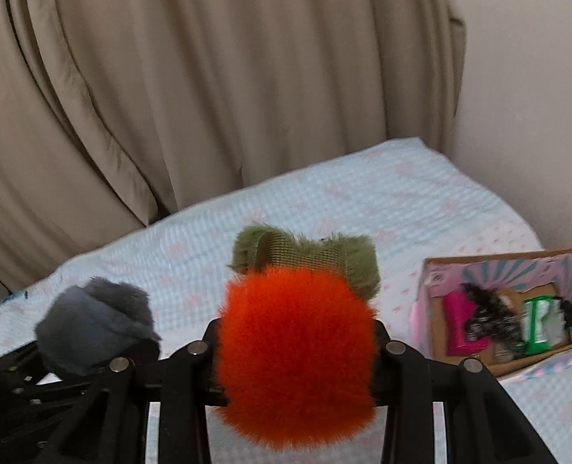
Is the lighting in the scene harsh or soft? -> Soft, fairly dim indoor light
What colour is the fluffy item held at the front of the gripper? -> The fluffy item is bright orange-red.
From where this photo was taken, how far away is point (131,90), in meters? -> approximately 0.586 m
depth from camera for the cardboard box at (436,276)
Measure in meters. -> approximately 0.338 m
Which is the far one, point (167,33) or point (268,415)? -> point (167,33)
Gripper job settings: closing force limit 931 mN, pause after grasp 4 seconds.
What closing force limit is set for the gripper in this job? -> 931 mN
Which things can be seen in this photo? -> There is a black gripper, a fluffy item with a green fabric piece behind it, a grey bundled item, an open box of assorted items, a pale patterned cloth surface and curtains.
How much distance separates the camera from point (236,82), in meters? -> approximately 0.607 m
